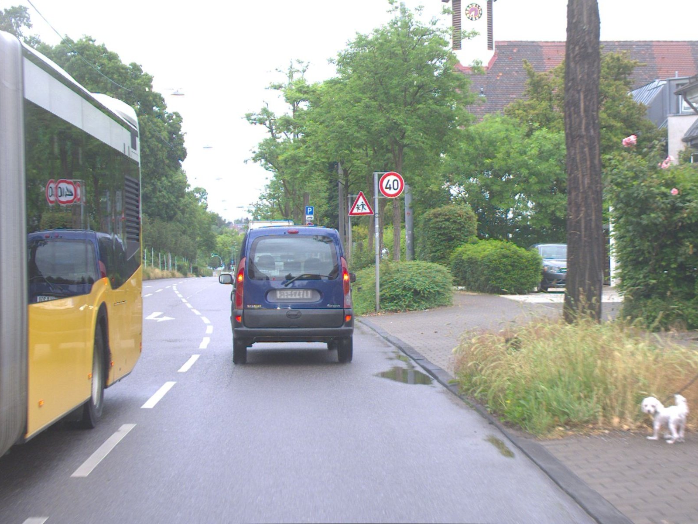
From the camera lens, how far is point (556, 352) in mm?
12453

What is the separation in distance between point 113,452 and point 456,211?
42394 millimetres

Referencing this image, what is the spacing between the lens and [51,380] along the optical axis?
9.81 meters

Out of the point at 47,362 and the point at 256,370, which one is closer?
the point at 47,362

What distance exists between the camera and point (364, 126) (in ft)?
117

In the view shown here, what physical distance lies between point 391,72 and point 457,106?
183cm

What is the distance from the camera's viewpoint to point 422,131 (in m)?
35.2

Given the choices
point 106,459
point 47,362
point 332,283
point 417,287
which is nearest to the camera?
point 47,362

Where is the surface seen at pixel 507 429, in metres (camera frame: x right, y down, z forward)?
(1.33, 1.40, 12.61)

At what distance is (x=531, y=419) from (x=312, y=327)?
24.0 feet

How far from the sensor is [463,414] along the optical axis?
45.5 feet

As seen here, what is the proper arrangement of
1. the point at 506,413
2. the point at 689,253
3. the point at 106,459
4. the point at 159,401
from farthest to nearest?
the point at 689,253 > the point at 159,401 > the point at 506,413 > the point at 106,459

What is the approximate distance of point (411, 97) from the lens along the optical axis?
124ft

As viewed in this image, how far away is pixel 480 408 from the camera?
14.1 metres

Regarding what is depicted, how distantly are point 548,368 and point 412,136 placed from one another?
28.4 m

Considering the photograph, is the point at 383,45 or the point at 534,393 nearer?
the point at 534,393

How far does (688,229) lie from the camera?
24.7 m

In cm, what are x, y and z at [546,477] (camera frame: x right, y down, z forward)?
(130, 141, 985)

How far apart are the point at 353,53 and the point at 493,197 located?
21875 millimetres

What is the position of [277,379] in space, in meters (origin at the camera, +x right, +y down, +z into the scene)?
(-0.85, 1.38, 17.67)

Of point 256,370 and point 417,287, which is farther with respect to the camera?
point 417,287

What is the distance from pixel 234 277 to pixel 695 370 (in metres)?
10.7

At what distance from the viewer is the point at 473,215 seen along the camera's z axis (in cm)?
5307
